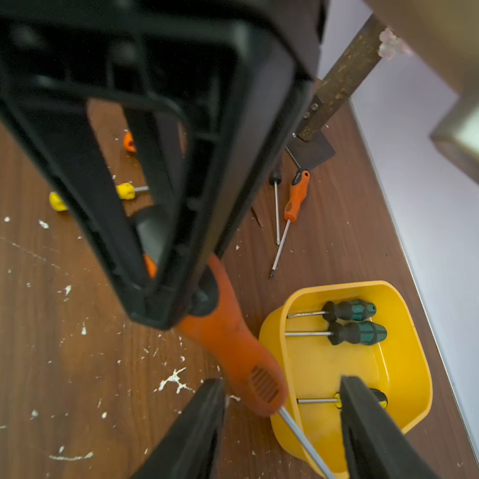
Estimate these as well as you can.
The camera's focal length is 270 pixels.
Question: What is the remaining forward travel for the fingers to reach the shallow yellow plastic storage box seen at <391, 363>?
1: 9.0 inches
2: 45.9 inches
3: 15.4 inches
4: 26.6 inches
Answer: 1

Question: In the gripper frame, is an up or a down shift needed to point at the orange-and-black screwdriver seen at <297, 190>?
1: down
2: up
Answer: 1

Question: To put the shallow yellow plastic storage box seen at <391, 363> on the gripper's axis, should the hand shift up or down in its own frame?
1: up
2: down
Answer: 2

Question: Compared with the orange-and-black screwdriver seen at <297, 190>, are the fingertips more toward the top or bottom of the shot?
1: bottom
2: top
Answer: 1

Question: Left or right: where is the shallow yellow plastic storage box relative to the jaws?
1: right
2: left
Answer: 1

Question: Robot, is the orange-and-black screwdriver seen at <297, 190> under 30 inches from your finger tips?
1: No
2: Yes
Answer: 2

